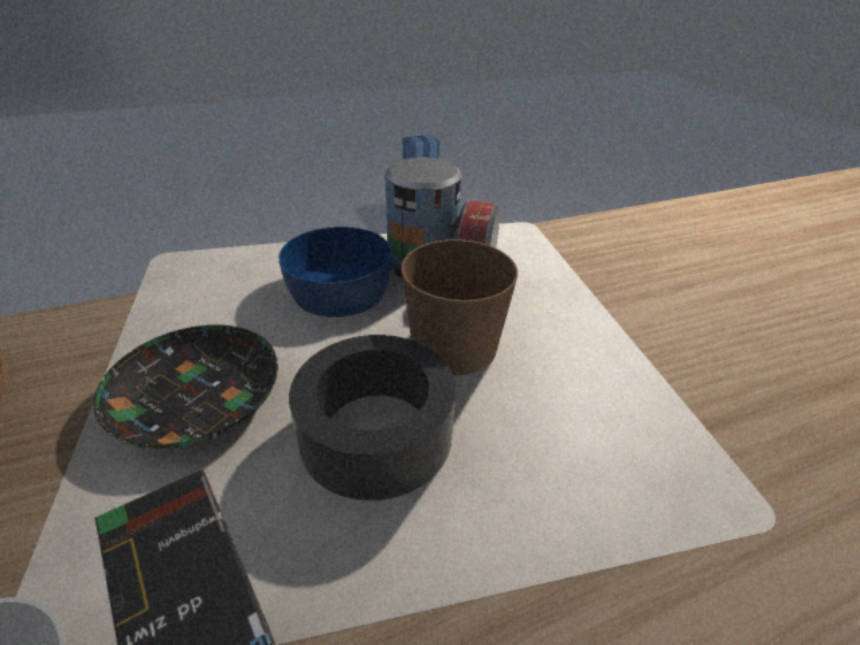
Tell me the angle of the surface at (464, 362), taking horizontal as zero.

Around 84°

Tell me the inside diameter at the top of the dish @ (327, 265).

Around 4.1 in

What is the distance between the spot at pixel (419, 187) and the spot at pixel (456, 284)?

Around 3.7 in

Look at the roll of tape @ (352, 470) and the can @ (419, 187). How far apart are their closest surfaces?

Around 5.6 in

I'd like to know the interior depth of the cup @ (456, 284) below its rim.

Around 3.1 in

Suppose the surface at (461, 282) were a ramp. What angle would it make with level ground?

Around 84°

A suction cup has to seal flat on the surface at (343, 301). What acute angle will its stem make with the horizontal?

Around 10°

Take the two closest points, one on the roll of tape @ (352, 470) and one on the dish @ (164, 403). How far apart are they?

Around 1.0 in

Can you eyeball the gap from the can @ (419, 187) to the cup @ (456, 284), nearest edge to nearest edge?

Around 2.1 in

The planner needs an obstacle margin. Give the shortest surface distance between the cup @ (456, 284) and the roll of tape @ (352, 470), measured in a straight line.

Around 0.7 in

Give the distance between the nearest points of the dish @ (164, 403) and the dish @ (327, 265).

Around 2.3 in

